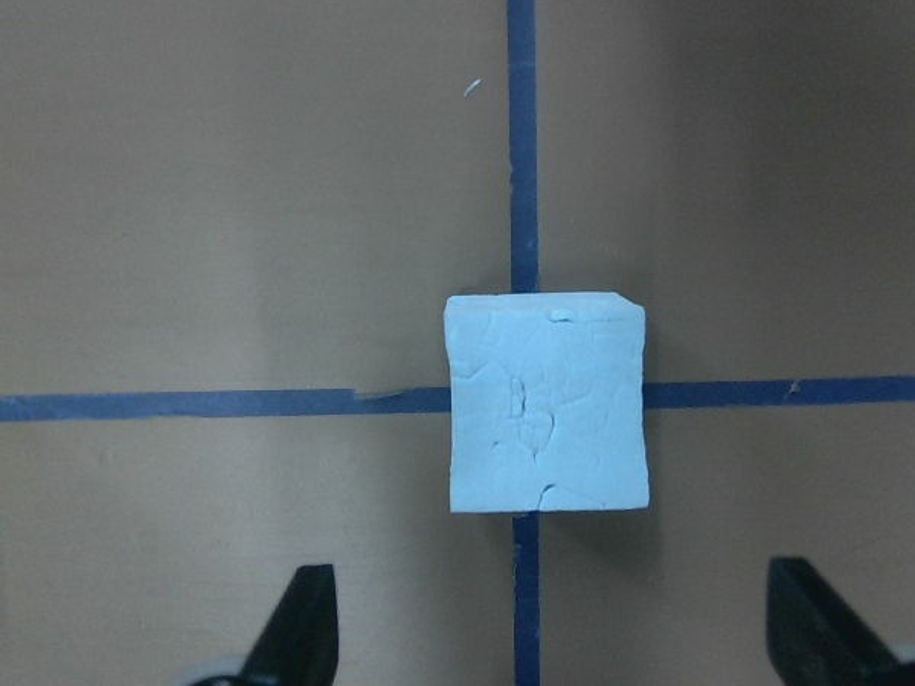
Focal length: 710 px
Along the tool axis, the block at x=546, y=365 sits beyond the tool tip by 49 mm.
Pointing the TCP at the block at x=546, y=365 means moving it in the image up.
